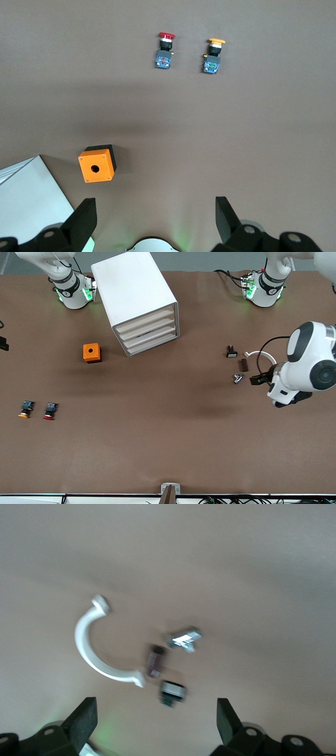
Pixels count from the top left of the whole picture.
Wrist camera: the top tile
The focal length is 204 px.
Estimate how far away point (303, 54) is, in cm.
49.5
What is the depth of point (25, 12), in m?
0.459
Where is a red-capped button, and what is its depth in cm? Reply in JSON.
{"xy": [165, 49], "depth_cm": 47.1}
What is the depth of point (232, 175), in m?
0.603
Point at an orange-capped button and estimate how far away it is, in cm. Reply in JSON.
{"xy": [213, 55], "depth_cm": 47.9}
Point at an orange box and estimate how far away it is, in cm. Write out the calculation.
Location: (96, 163)
Opposite edges: (93, 146), (101, 181)
Size in pixels = sqrt((101 - 93)**2 + (181 - 146)**2) = 36 px
Actual size ~ 10.0 cm
Depth = focal length * actual size / size in pixels = 204 * 10.0 / 36 = 56.7 cm
